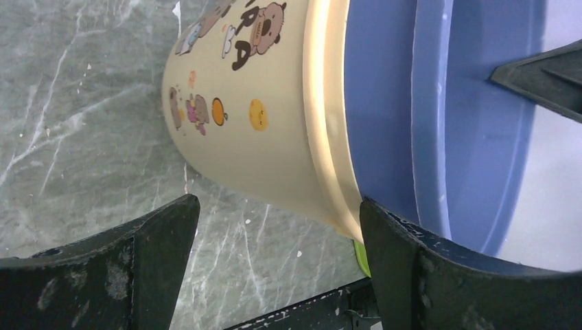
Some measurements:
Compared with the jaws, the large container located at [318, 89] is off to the right.
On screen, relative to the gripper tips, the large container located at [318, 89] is higher.
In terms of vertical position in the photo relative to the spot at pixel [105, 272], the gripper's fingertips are further up.
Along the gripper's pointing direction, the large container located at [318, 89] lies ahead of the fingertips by 1 inch.
